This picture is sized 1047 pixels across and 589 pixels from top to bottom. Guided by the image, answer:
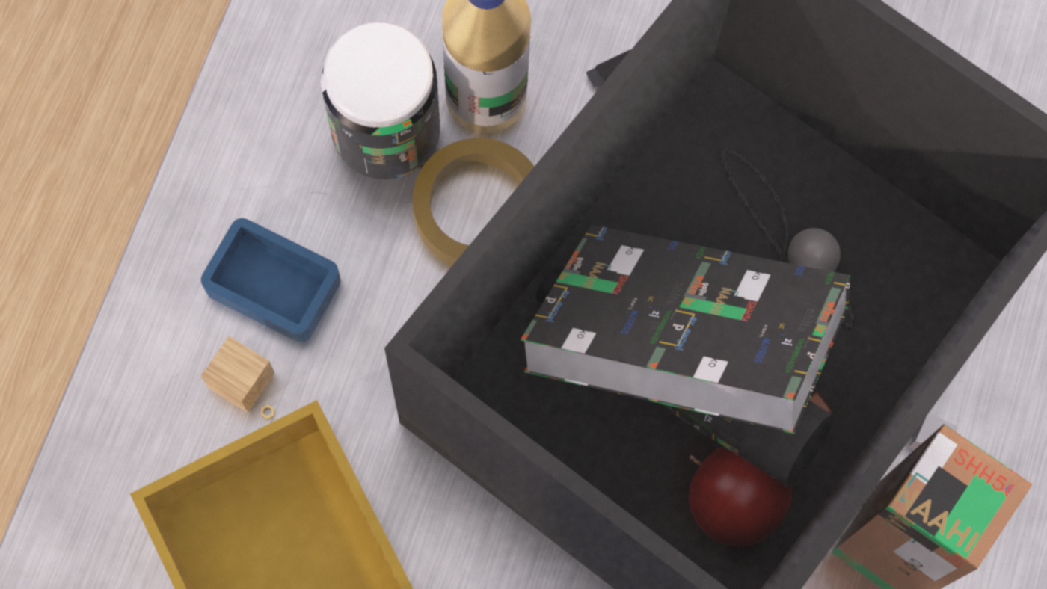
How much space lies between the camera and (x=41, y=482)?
134.7 cm

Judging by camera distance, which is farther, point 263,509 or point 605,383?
point 263,509

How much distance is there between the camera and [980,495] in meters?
1.158

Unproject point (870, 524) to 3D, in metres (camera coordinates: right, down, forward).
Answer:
(0.233, 0.155, 1.216)

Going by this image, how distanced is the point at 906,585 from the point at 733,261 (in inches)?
10.31

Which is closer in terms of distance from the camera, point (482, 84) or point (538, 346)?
point (538, 346)

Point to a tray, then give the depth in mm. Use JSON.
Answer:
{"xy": [271, 279], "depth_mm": 1393}

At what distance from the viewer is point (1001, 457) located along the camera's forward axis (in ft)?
4.489

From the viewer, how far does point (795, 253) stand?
137.6 cm

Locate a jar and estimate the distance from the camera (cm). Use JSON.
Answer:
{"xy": [381, 100], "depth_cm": 131.3}

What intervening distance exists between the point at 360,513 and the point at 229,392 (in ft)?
0.434

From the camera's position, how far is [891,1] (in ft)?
4.841

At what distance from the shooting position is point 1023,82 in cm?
145.7

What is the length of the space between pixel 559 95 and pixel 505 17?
0.175 m

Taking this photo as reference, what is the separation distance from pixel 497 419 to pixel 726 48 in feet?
1.410

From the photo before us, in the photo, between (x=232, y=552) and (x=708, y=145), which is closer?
(x=232, y=552)

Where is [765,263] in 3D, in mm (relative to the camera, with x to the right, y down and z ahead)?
(171, -22, 1279)

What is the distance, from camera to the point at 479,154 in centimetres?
140.6

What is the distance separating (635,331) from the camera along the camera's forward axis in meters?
1.236
